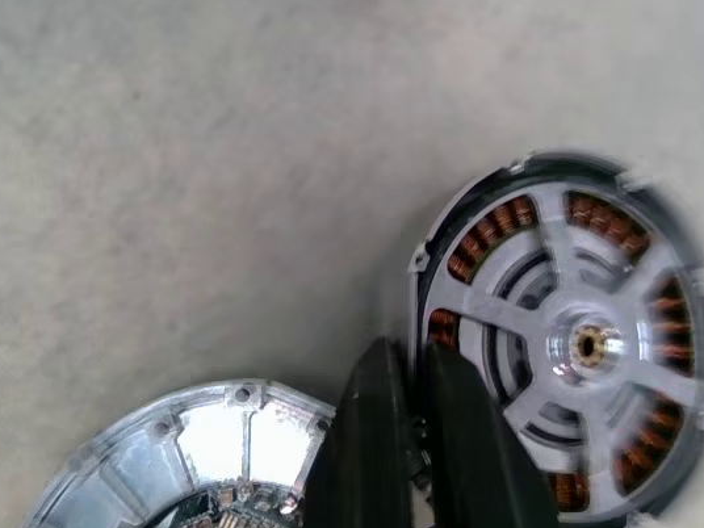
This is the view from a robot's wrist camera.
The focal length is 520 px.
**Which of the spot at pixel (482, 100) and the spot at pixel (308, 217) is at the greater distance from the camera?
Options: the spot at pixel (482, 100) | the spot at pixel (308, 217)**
the spot at pixel (482, 100)

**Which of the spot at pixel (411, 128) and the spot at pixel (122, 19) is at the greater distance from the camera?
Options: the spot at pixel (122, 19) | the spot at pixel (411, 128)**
the spot at pixel (411, 128)

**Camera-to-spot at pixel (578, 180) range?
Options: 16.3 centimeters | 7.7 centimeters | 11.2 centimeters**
11.2 centimeters

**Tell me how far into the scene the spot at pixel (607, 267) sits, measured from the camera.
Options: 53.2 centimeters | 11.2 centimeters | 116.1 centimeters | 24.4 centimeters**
11.2 centimeters

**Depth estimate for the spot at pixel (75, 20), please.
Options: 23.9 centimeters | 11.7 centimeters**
11.7 centimeters

